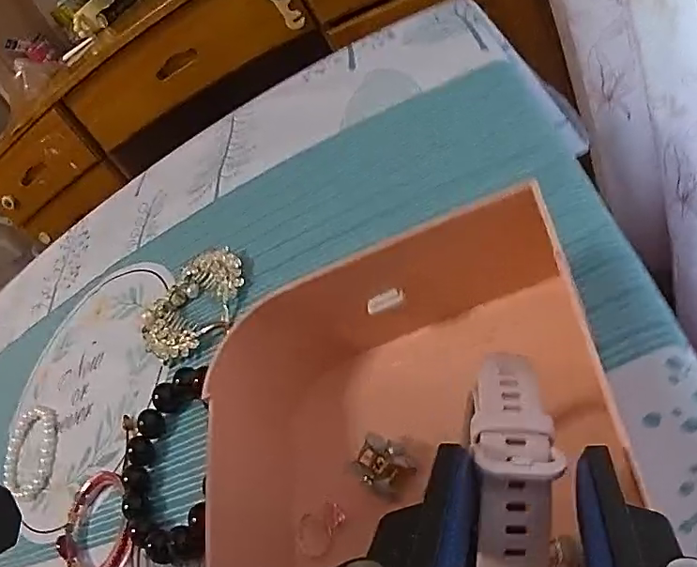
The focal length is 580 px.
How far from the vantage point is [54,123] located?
993 millimetres

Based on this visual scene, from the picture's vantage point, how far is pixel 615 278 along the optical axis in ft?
0.650

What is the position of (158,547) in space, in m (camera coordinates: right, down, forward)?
(-0.090, 0.110, 0.224)

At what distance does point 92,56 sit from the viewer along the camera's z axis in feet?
3.115

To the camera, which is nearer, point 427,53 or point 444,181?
point 444,181

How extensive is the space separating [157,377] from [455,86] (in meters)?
0.247

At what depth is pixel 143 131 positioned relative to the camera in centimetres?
102.7

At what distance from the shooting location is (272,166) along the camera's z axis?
390 mm

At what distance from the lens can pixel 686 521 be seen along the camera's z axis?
0.134 metres

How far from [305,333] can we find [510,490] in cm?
12.9

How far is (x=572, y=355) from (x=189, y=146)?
422mm

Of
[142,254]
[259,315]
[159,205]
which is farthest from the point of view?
[159,205]

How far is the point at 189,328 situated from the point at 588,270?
0.698 ft

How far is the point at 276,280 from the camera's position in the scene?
0.305m

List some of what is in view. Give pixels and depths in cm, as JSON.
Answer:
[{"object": "open peach box", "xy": [281, 526], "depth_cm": 19.2}]

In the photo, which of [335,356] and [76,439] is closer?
[335,356]

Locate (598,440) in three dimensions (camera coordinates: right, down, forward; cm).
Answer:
(7.7, 5.0, 16.2)

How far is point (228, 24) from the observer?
0.880m
